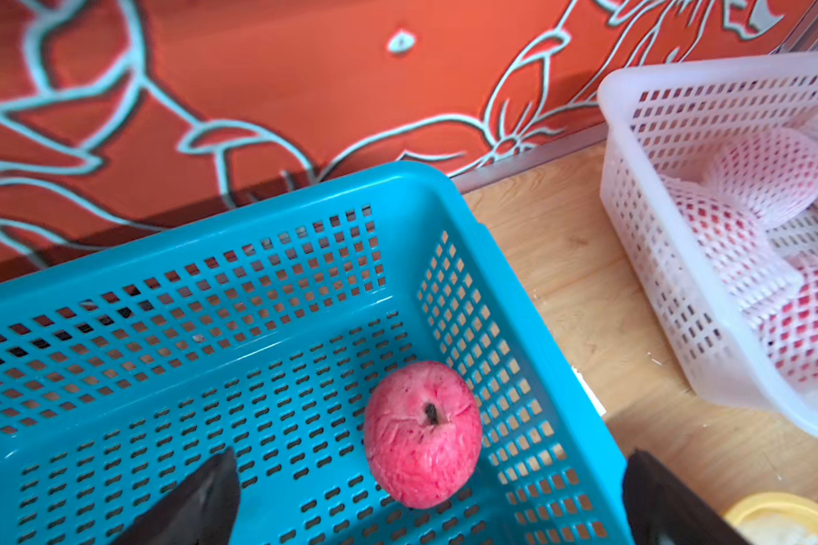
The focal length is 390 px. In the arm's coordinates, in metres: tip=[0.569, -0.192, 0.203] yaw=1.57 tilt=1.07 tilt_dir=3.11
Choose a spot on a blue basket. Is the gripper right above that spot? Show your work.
Blue basket: pixel (64, 386)
Spot straight below the gripper: (422, 504)
Offset right in the picture ≈ -0.215 m
Offset up in the picture ≈ 0.059 m
Picture right, in the arm's axes = (cos(yaw), sin(yaw)) = (cos(1.57), sin(1.57)) = (0.001, 1.000)
Picture up, in the arm's axes = (-sin(yaw), cos(yaw)) = (-1.000, 0.001)
Move = offset right × picture right + offset up × picture up = -0.215 × (0.001, 1.000) + 0.059 × (-1.000, 0.001) = (-0.059, -0.215) m
Goal = tip + move = (0.569, -0.192) + (-0.059, -0.215) = (0.510, -0.407) m
Length of the move = √((-0.059)² + (-0.215)²) = 0.223 m
Lined up (within 0.02 m)? 0.223 ≥ 0.02, so no
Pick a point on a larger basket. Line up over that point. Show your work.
Larger basket: pixel (673, 108)
Spot straight below the gripper: (422, 504)
Offset right in the picture ≈ 0.213 m
Offset up in the picture ≈ 0.268 m
Picture right, in the arm's axes = (cos(yaw), sin(yaw)) = (cos(1.57), sin(1.57)) = (0.001, 1.000)
Picture up, in the arm's axes = (-sin(yaw), cos(yaw)) = (-1.000, 0.001)
Move = offset right × picture right + offset up × picture up = 0.213 × (0.001, 1.000) + 0.268 × (-1.000, 0.001) = (-0.268, 0.213) m
Goal = tip + move = (0.569, -0.192) + (-0.268, 0.213) = (0.301, 0.021) m
Length of the move = √((-0.268)² + 0.213²) = 0.342 m
Lined up already (within 0.02 m)? 0.342 ≥ 0.02, so no
